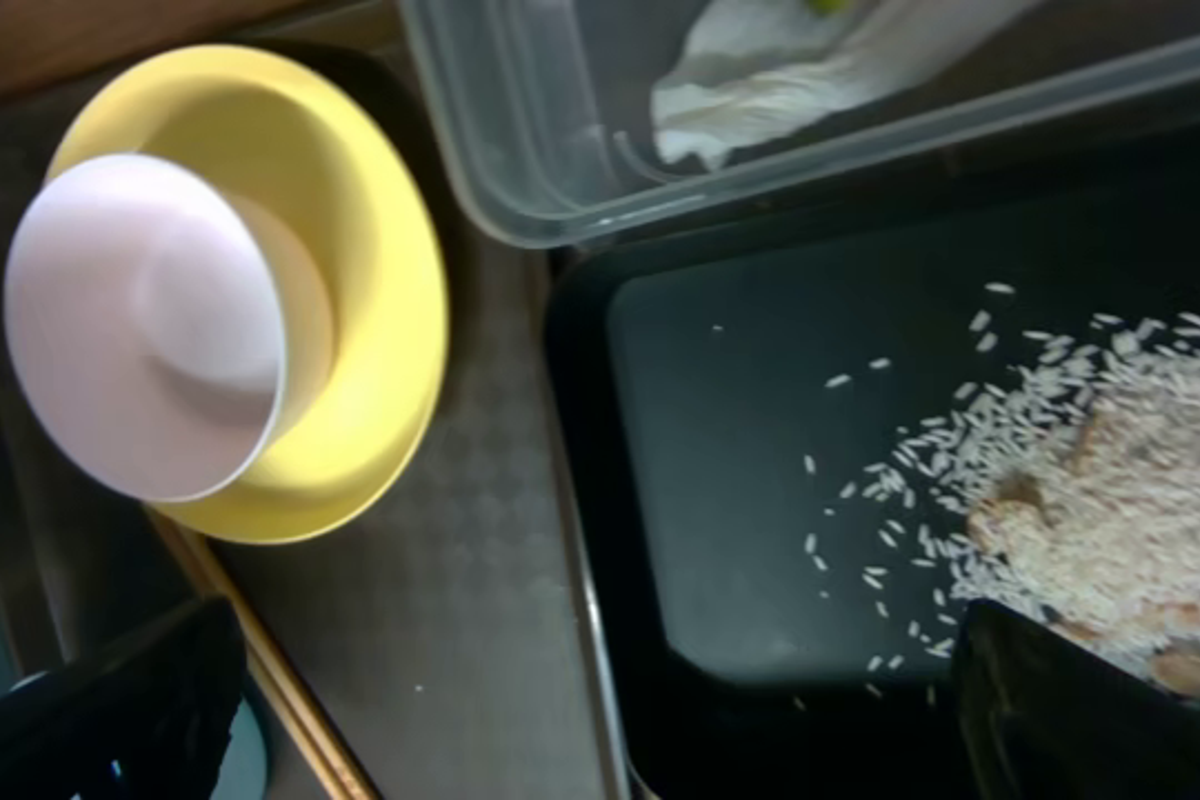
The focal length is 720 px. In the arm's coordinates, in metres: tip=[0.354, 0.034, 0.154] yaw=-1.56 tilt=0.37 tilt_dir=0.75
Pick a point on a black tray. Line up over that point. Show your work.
Black tray: at (730, 445)
Spot straight below the gripper: (711, 426)
Gap right in the image: about 0.007 m
Gap up in the image: about -0.006 m
Image right, in the arm's axes = (cos(yaw), sin(yaw)) = (cos(-1.56), sin(-1.56)) = (0.011, -1.000)
Image up, in the arm's axes = (-sin(yaw), cos(yaw)) = (1.000, 0.011)
Move = gap right * image right + gap up * image up = 0.007 * (0.011, -1.000) + (-0.006) * (1.000, 0.011) = (-0.006, -0.007) m
New position = tip + move = (0.354, 0.034) + (-0.006, -0.007) = (0.348, 0.027) m
Distance to move = sqrt((-0.006)^2 + (-0.007)^2) = 0.009 m
Lined up before moving (within 0.02 m)? 0.009 < 0.02, so yes
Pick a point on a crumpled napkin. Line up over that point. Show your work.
Crumpled napkin: at (776, 81)
Spot straight below the gripper: (711, 426)
Gap right in the image: about 0.018 m
Gap up in the image: about 0.107 m
Image right, in the arm's axes = (cos(yaw), sin(yaw)) = (cos(-1.56), sin(-1.56)) = (0.011, -1.000)
Image up, in the arm's axes = (-sin(yaw), cos(yaw)) = (1.000, 0.011)
Move = gap right * image right + gap up * image up = 0.018 * (0.011, -1.000) + 0.107 * (1.000, 0.011) = (0.107, -0.017) m
New position = tip + move = (0.354, 0.034) + (0.107, -0.017) = (0.461, 0.017) m
Distance to move = sqrt(0.107^2 + (-0.017)^2) = 0.108 m
Lined up before moving (within 0.02 m)? 0.108 >= 0.02, so no
